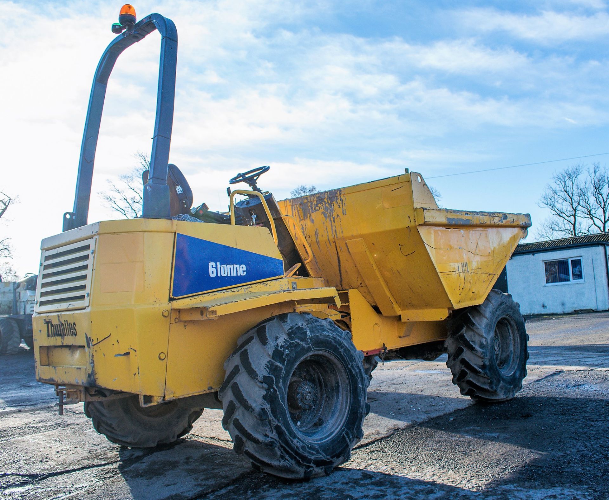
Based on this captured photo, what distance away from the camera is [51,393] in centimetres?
791

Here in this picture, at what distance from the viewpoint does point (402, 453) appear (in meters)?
4.19

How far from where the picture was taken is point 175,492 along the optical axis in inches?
137

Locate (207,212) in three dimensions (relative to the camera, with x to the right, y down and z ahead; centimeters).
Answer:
(-86, -33, 472)

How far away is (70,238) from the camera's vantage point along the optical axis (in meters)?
3.75

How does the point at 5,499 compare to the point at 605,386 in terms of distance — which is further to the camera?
the point at 605,386

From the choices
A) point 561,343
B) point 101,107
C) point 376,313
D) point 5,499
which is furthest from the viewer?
point 561,343

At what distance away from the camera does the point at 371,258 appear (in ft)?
17.2

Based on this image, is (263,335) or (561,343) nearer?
(263,335)

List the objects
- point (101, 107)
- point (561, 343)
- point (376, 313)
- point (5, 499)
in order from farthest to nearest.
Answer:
point (561, 343), point (376, 313), point (101, 107), point (5, 499)

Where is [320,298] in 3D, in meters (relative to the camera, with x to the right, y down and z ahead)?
(0.14, 0.41, 4.55)

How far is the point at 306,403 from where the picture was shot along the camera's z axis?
398cm

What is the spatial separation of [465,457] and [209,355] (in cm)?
210

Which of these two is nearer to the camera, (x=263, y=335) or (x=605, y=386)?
(x=263, y=335)

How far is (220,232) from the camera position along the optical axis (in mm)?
3771

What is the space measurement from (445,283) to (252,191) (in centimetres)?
212

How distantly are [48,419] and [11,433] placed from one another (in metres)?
0.61

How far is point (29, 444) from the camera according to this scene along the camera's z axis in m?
4.87

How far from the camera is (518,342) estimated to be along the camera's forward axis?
663 cm

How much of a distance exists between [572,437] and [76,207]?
4469 millimetres

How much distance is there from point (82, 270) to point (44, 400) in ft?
15.5

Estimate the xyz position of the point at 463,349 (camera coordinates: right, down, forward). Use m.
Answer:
(1.76, 1.10, 5.89)

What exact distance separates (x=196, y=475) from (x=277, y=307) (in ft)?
4.41
